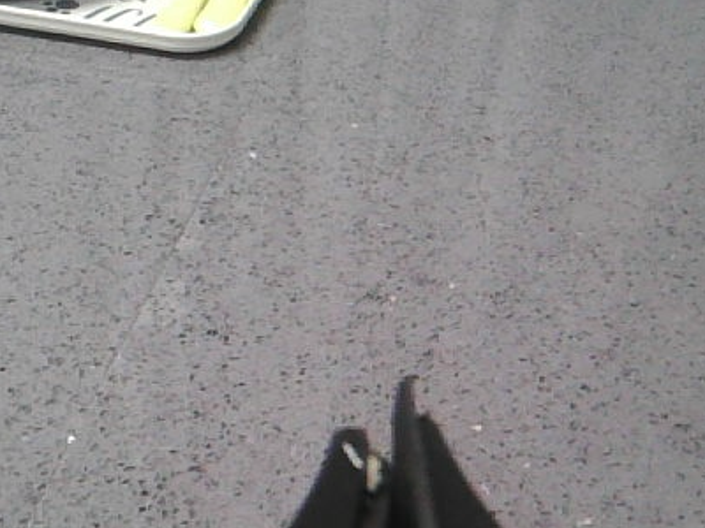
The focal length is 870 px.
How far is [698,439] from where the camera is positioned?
0.965 ft

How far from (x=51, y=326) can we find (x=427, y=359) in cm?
13.6

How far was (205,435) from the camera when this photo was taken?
11.15 inches

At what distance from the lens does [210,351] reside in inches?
12.25

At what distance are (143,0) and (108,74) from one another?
89 millimetres

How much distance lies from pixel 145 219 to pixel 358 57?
0.18 m

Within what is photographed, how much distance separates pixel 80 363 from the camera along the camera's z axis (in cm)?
30.3

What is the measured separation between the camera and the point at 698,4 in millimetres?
577

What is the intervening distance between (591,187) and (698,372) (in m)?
0.12

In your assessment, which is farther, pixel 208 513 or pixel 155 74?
pixel 155 74

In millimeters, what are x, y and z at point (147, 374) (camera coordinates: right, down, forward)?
(-71, 38, 302)

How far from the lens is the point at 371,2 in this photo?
1.787 ft

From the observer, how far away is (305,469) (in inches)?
10.86

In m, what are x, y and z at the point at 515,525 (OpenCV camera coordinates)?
(0.050, 0.079, 0.265)

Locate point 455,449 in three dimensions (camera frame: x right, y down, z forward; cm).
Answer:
(3.4, 6.1, 28.5)

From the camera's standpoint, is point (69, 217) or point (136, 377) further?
point (69, 217)

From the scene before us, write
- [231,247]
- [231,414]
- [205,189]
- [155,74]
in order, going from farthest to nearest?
[155,74], [205,189], [231,247], [231,414]

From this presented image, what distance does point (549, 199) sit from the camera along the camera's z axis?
1.298 feet

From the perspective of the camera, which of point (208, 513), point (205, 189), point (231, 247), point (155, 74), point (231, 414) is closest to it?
point (208, 513)

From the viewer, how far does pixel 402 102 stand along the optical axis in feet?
1.49

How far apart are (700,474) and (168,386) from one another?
179mm

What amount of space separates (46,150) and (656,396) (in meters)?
0.28

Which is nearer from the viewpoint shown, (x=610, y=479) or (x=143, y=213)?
(x=610, y=479)
